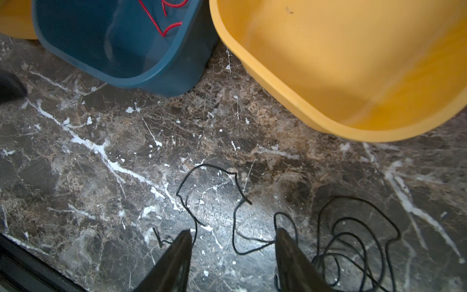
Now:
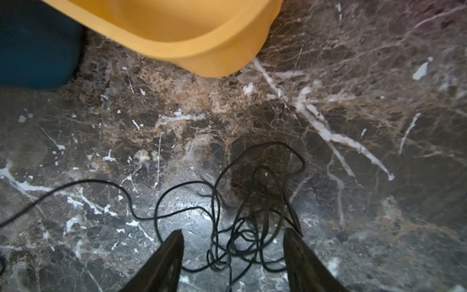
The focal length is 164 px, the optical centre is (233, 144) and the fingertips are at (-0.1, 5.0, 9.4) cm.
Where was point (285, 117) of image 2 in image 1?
[373, 180]
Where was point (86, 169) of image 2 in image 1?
[176, 169]
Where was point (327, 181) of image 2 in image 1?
[400, 246]
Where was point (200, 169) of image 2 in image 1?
[283, 200]
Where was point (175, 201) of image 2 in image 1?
[252, 220]
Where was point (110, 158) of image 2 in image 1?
[201, 166]
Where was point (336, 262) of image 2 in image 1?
out of view
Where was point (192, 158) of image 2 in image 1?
[278, 188]
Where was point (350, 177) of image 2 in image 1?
[422, 249]
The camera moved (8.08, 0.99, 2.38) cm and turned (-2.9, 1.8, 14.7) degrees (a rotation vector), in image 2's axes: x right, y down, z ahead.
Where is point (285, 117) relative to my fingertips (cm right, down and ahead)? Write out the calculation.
Same point in image 1: (373, 180)
Lens distortion: small
With the camera's turn undone = (373, 180) rotated by (2.9, -1.8, -14.7) degrees = (367, 136)
Disparity in x = 367 − 285 = 82 px
Pixels from centre = 367 − 233 = 134 px
Depth = (focal length × move right − pixels from centre × move ahead) ÷ disparity = (164 × 8.08 − 134 × 2.38) ÷ 82 = (1325.12 − 318.92) ÷ 82 = 1006.2 ÷ 82 = 12.3 cm
Right of the camera = (x − centre x) × depth ÷ focal length = (285 − 233) × 12.3 ÷ 164 = 3.9 cm
Down from the camera = (y − centre y) × depth ÷ focal length = (117 − 144) × 12.3 ÷ 164 = -2.0 cm
Offset = (right, down, depth) − fingertips = (3.9, -2.0, 12.3) − (-0.1, 5.0, 9.4) = (4.0, -7.0, 2.9) cm
Between the fingers? no
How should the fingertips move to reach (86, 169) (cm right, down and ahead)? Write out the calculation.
Same point in image 1: (176, 169)
Lens distortion: small
With the camera's turn undone = (176, 169) rotated by (2.9, -1.8, -14.7) degrees = (178, 175)
Disparity in x = 178 − 86 = 92 px
Pixels from centre = 178 − 233 = -55 px
Depth = (focal length × move right − pixels from centre × move ahead) ÷ disparity = (164 × 8.08 − (-55) × 2.38) ÷ 92 = (1325.12 − (-130.9)) ÷ 92 = 1456.02 ÷ 92 = 15.8 cm
Right of the camera ≈ -14.3 cm
Down from the camera ≈ 2.3 cm
Offset = (right, down, depth) − fingertips = (-14.3, 2.3, 15.8) − (-0.1, 5.0, 9.4) = (-14.2, -2.7, 6.4) cm
Between the fingers? no
